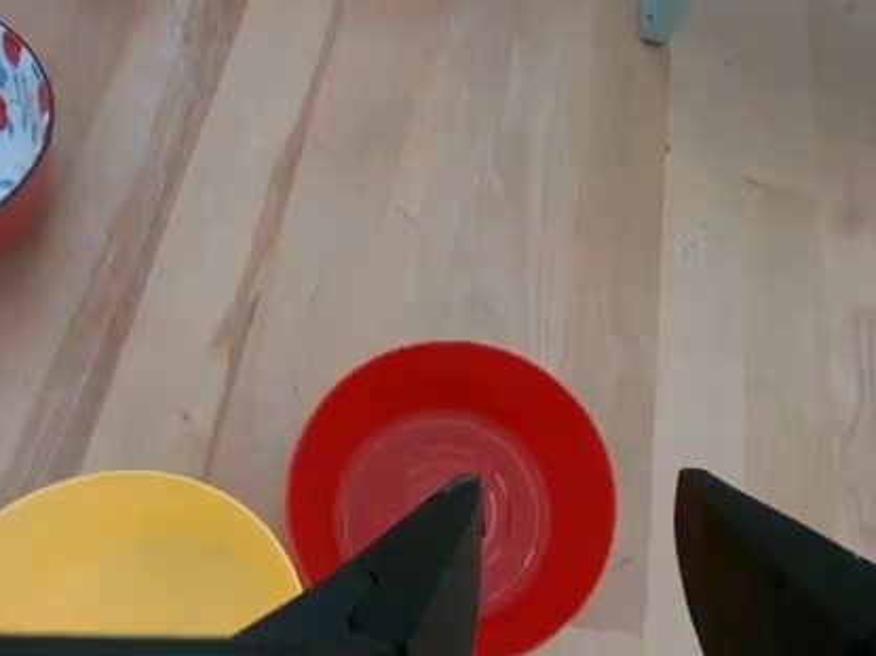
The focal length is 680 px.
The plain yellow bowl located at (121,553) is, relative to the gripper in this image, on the left.
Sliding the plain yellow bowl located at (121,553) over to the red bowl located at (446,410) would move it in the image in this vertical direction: up.
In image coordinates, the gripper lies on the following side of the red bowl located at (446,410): right.
